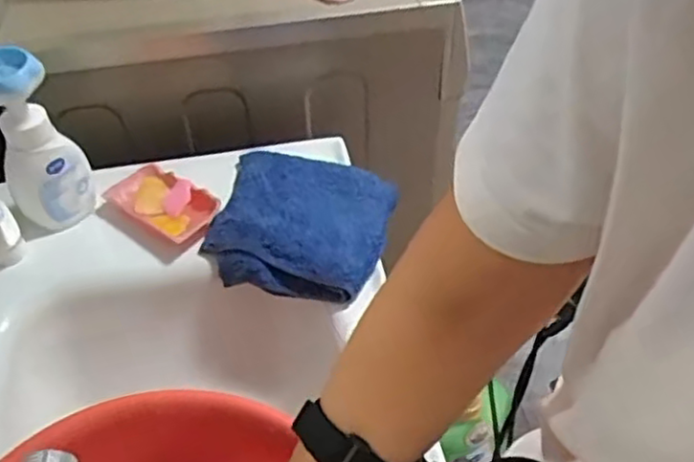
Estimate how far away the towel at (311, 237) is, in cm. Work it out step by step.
Edges: (213, 218), (385, 248)
True size ~ 18.8 cm
Size in pixels = sqrt((385 - 213)**2 + (248 - 218)**2) = 175 px
Focal length ~ 680 px
Depth = focal length * true size / size in pixels = 680 * 18.8 / 175 = 73.1 cm
